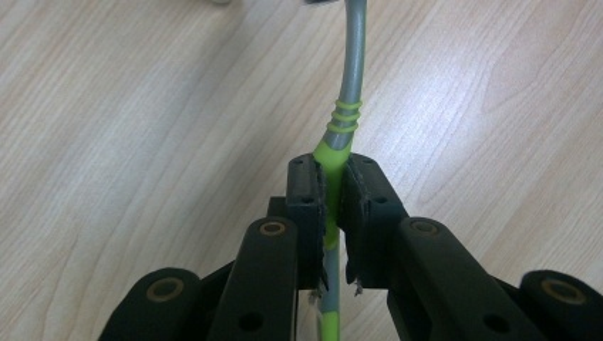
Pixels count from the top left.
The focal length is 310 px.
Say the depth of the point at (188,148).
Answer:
6.0 inches
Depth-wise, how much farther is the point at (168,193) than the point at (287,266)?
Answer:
3.6 inches
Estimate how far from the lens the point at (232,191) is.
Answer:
6.1 inches
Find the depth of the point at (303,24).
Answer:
6.0 inches
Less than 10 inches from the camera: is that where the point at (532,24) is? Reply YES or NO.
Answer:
YES
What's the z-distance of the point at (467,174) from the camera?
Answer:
6.4 inches
